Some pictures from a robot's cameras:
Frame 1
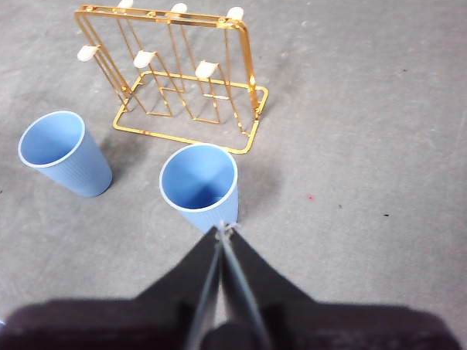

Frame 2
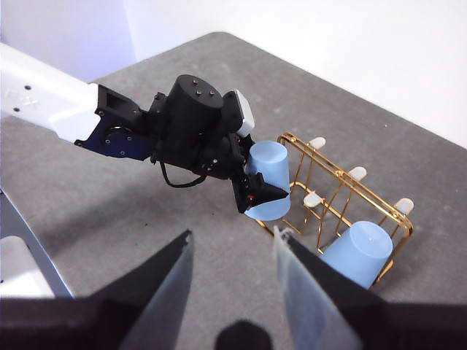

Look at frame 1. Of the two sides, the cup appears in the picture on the left.
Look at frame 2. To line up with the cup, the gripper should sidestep right.
